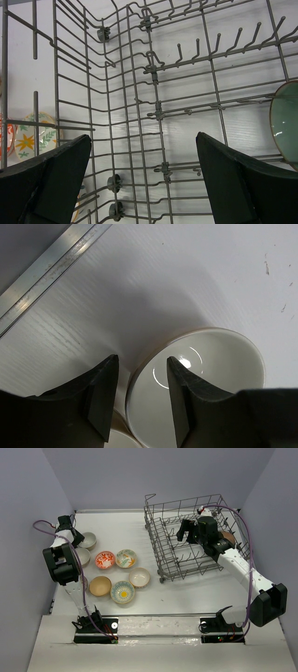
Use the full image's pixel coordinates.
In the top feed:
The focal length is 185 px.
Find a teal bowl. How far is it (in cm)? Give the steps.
Pixel: (286, 123)
Edges: (283, 84), (283, 157)
Apparent span = 157 − 84 = 73 px
Physical span ≈ 10.5 cm
Depth = focal length × physical span ÷ apparent span = 185 × 10.5 ÷ 73 = 26.6 cm
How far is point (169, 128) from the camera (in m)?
0.35
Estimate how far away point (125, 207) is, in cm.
35.8
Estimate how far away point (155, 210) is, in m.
0.34
